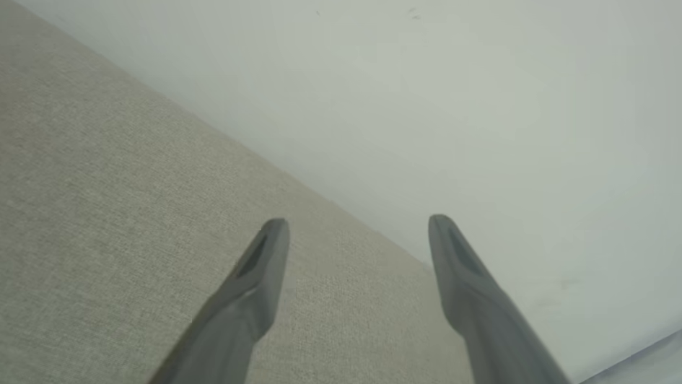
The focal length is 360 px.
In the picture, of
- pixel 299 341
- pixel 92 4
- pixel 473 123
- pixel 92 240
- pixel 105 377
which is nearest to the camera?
pixel 105 377

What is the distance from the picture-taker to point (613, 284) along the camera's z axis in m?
0.83

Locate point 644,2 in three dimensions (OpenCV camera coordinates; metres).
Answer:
(0.479, -0.303, 0.507)

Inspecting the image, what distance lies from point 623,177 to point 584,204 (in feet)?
0.30

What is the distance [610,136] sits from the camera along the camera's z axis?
622 millimetres

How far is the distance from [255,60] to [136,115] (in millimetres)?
241

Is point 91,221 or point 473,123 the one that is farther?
point 473,123

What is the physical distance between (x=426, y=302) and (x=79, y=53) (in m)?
0.46

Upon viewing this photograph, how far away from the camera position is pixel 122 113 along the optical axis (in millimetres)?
326

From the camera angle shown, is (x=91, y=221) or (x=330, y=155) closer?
(x=91, y=221)

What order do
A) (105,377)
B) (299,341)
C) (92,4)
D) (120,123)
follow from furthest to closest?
1. (92,4)
2. (120,123)
3. (299,341)
4. (105,377)

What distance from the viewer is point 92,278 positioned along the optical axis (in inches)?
7.97

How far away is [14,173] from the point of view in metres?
0.22

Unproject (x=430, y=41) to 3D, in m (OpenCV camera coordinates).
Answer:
(0.135, -0.228, 0.529)

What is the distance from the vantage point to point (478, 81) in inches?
22.10

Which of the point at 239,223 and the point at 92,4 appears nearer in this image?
the point at 239,223

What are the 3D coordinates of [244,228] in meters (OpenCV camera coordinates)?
(-0.083, 0.032, 0.313)

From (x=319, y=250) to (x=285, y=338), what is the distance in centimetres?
11.8

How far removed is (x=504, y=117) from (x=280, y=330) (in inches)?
20.54

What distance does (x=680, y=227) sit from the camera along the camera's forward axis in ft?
2.44

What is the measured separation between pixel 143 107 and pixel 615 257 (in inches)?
38.49

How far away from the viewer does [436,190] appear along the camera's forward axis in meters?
0.66

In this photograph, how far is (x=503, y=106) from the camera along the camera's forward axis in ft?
1.91
